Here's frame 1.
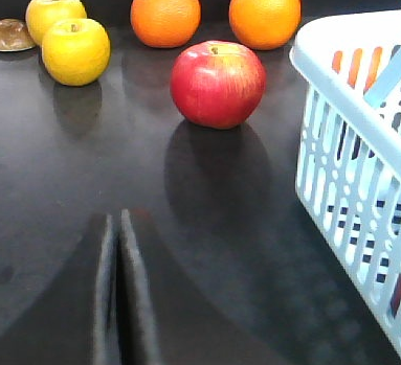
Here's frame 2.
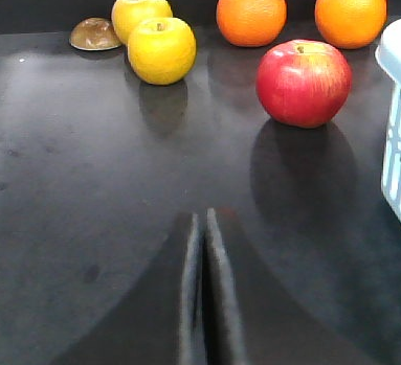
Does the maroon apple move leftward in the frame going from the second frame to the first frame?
yes
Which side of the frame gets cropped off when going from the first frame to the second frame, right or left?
right
